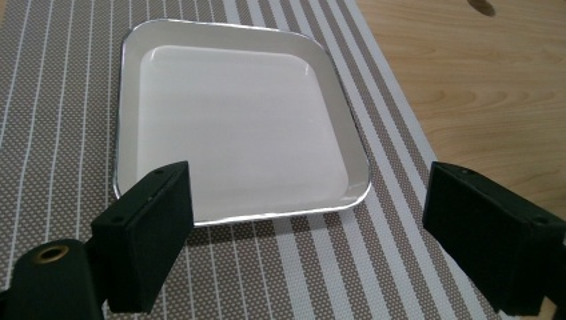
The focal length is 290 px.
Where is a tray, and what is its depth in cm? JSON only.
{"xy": [234, 107], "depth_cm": 20.5}
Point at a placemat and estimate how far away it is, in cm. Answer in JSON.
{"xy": [350, 263], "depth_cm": 17.5}
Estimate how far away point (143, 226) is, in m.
0.065
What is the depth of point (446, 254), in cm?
19.7
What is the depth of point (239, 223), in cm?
16.8
